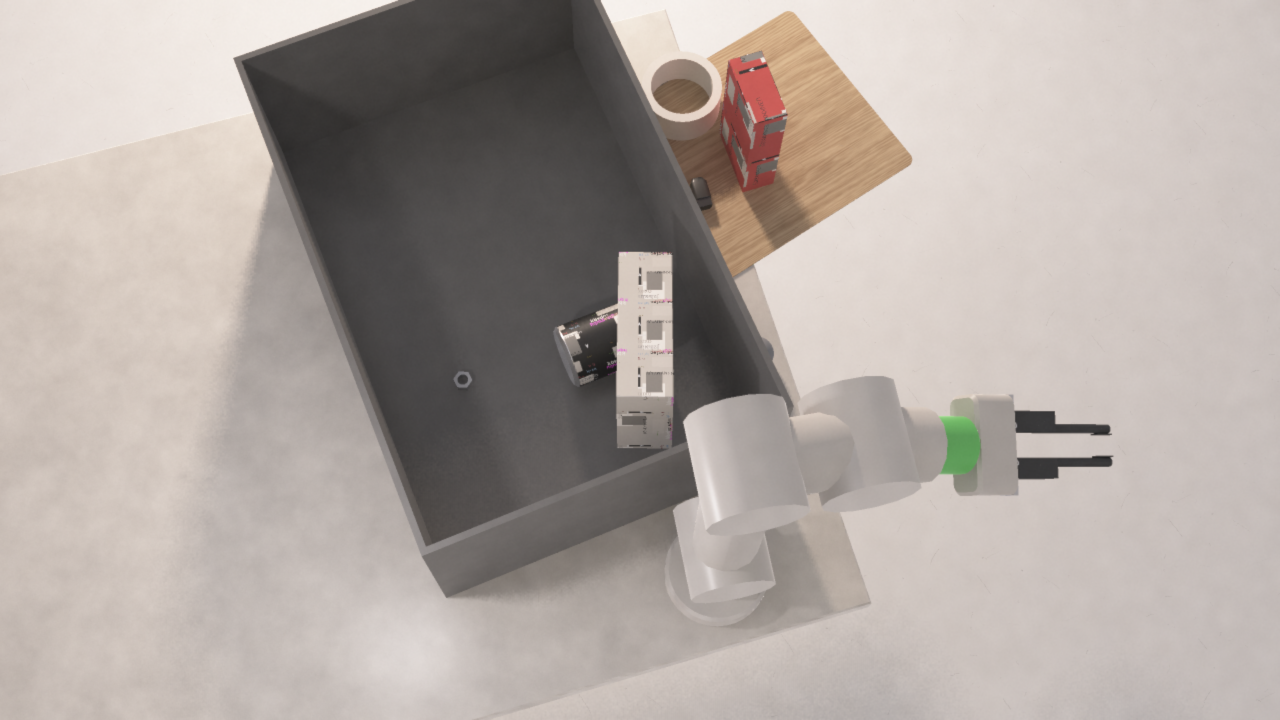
I need to know which is nearer the camera, point 1270,193 or the plug near 701,193. the plug near 701,193
farther from camera: point 240,103 than the box near 752,121? (Y/N) Y
Next: point 1260,665 or point 463,422, which is closer to the camera? point 463,422
what is distance of point 379,81 to the camera
(Unit: cm) A rough figure will do. Spell it out. one hundred eighty centimetres
